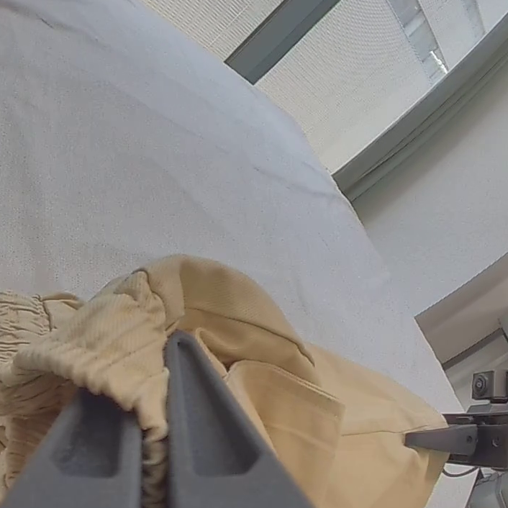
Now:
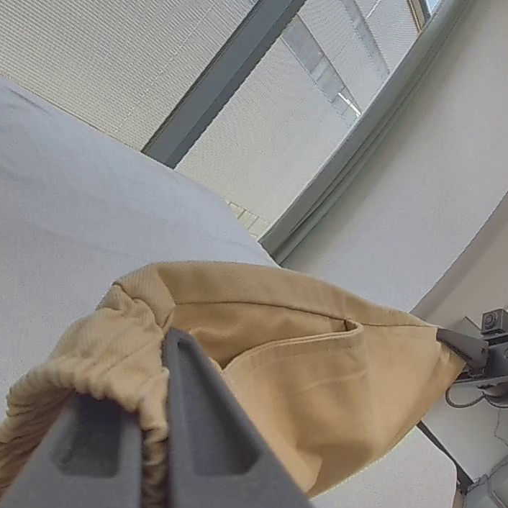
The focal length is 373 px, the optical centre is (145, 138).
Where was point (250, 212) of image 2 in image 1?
[323, 145]
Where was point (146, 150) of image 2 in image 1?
[227, 61]
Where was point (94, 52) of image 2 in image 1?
out of view
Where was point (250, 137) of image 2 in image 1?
[337, 65]
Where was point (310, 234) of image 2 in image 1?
[382, 181]
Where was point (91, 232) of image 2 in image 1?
[166, 107]
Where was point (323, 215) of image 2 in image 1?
[399, 163]
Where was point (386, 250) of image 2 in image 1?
[458, 211]
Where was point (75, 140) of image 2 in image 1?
[158, 32]
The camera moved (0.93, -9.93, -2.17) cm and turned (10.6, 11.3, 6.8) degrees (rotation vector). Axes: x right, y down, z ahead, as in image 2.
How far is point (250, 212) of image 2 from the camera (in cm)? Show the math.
Same point in image 1: (323, 145)
Lens distortion: too large to triangulate
Depth ≈ 198.4 cm
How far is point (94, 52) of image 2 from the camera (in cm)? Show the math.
Same point in image 1: out of view, so can't triangulate
Depth ≈ 132.9 cm
